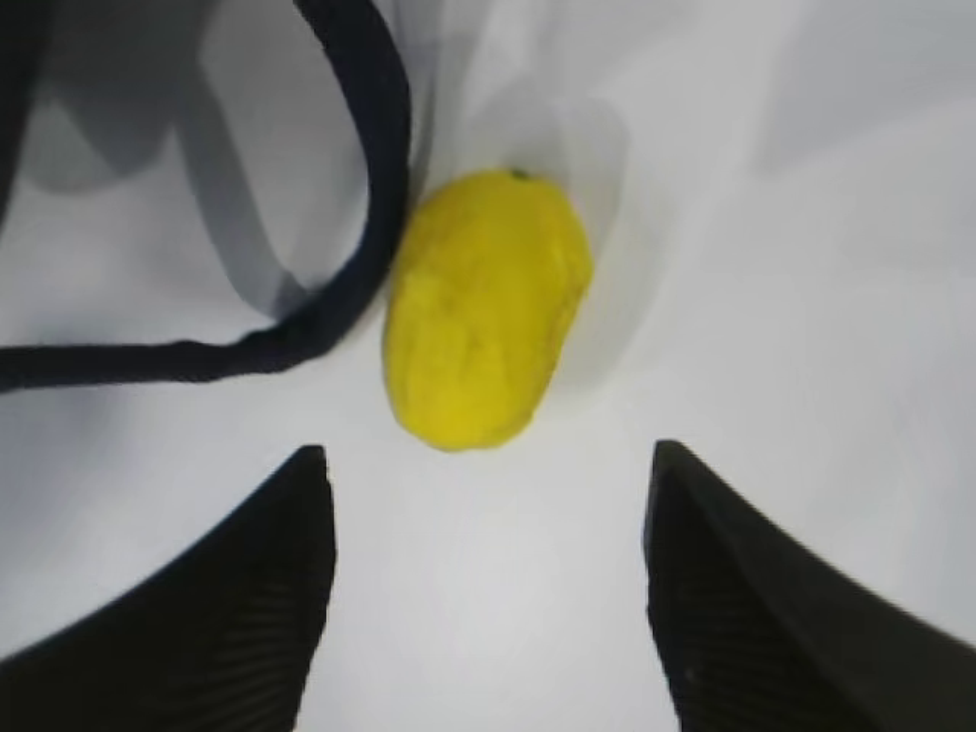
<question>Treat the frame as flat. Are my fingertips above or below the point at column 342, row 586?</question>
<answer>In the frame, the fingertips are above the point at column 342, row 586.</answer>
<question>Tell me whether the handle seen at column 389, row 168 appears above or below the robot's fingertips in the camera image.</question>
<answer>In the camera image, the handle seen at column 389, row 168 is above the robot's fingertips.</answer>
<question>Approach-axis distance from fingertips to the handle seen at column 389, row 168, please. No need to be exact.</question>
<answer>The handle seen at column 389, row 168: 0.14 m.</answer>
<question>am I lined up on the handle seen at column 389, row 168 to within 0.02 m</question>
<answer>No.</answer>
